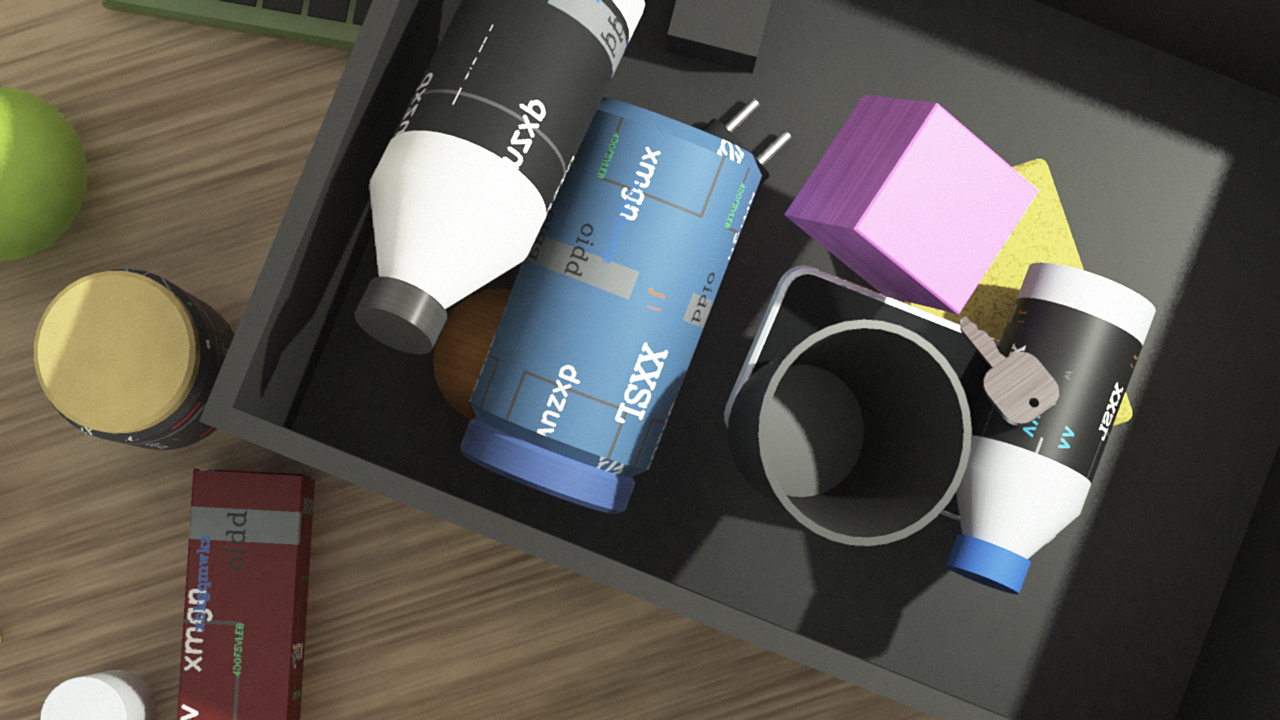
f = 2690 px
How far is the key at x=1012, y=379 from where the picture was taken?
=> Roughly 1021 mm.
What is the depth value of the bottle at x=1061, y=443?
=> Roughly 1022 mm.
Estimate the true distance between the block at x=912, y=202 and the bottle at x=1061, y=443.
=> Roughly 115 mm.
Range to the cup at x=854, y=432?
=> Roughly 1043 mm.
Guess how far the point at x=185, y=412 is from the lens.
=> Roughly 1023 mm.
